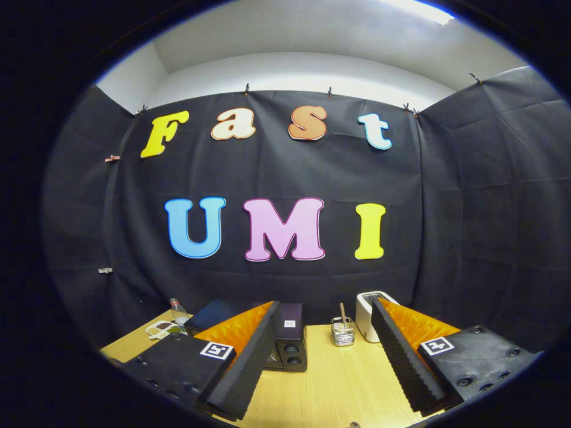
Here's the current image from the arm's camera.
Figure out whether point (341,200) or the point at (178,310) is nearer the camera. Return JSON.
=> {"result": "point at (178,310)"}
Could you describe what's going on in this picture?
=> A fisheye view looks past two gripper fingers with orange inner parts toward a light wooden table holding a few items, including a black box-like object and a white one. Behind it, a black cloth backdrop carries big colorful letters spelling "Fast UMI".
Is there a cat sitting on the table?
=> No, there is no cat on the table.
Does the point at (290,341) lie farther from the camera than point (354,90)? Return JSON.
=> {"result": false}
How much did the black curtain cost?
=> The photo can't show that.
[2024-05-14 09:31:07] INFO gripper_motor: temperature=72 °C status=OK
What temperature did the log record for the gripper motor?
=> The log recorded a gripper motor temperature of 72 °C.
